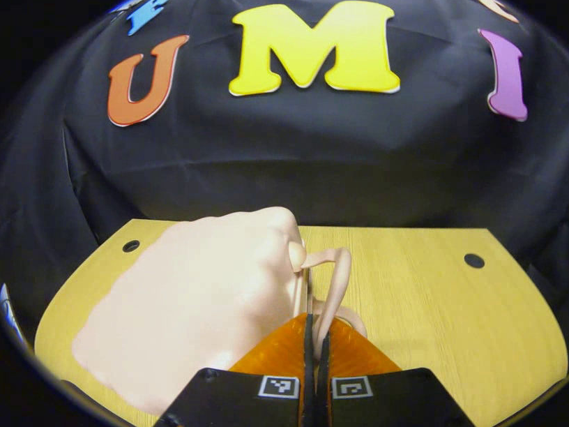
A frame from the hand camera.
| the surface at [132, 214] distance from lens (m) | 0.60 |
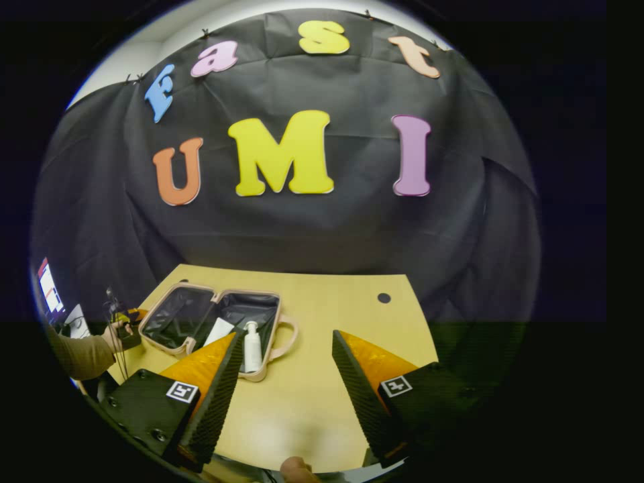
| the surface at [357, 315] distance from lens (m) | 0.68 |
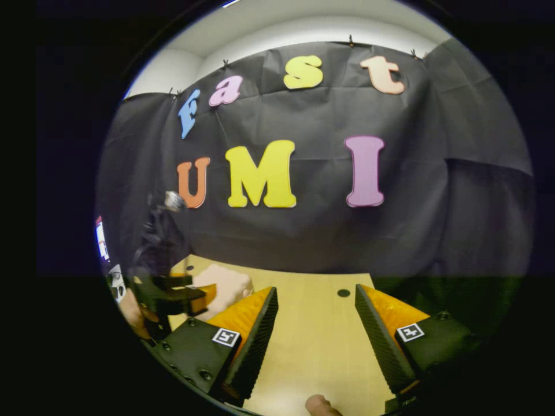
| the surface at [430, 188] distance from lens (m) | 0.66 |
